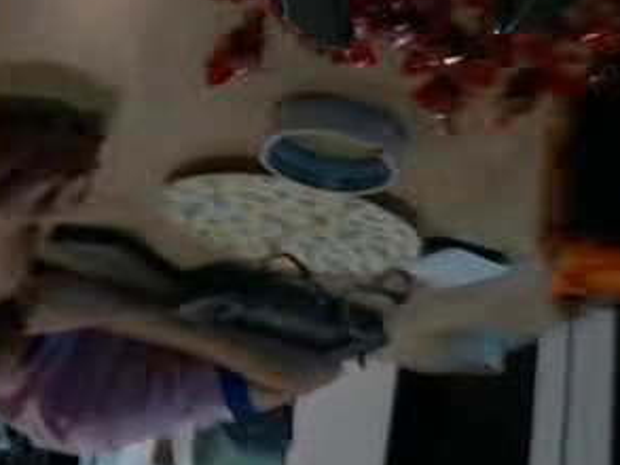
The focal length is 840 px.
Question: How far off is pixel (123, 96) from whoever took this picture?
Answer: Close to 47.6 cm.

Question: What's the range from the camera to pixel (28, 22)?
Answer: Pixel (28, 22) sits about 41.4 cm away.

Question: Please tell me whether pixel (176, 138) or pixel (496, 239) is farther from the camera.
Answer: The more distant is pixel (496, 239).

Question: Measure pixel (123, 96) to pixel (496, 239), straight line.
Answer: I'd say 28.5 cm.

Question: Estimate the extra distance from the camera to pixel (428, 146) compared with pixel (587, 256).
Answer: 12.6 cm, approximately.

